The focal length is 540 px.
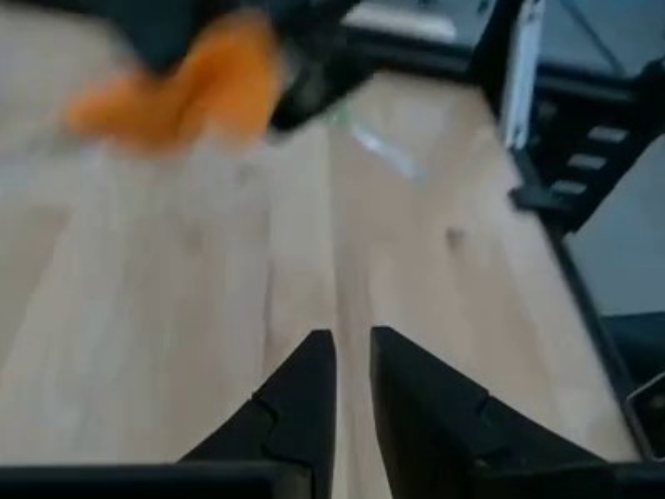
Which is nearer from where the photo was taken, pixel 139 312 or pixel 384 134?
pixel 139 312

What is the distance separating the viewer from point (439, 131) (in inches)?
21.55

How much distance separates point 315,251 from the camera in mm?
384

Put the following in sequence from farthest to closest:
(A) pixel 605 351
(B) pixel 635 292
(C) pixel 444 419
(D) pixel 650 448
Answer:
(B) pixel 635 292 → (A) pixel 605 351 → (D) pixel 650 448 → (C) pixel 444 419

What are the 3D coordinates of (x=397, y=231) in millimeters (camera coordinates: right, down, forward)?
(49, -14, 422)

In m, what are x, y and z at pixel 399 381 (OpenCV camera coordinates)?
(0.010, 0.020, 0.084)

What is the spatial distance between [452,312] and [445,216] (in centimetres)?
10.6

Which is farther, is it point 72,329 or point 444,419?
point 72,329

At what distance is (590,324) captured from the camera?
15.75 inches

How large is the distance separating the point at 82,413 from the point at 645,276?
2007 millimetres

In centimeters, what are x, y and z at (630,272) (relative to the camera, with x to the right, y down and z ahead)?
(100.4, 7.9, 188.3)

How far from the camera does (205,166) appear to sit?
16.69 inches

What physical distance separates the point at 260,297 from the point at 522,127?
1.170 feet

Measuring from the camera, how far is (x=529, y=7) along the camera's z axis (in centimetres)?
57.3

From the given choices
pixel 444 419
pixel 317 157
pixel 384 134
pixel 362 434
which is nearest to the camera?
pixel 444 419

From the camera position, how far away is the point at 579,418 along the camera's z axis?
0.340m

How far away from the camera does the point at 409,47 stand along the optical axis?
2.025 feet

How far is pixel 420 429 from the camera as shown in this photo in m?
0.075

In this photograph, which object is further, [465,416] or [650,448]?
[650,448]

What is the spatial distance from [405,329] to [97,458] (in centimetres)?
19.6

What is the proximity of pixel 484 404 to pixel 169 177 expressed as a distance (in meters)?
0.370

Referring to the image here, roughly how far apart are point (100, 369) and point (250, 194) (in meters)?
0.177

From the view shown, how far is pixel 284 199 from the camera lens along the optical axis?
0.417m
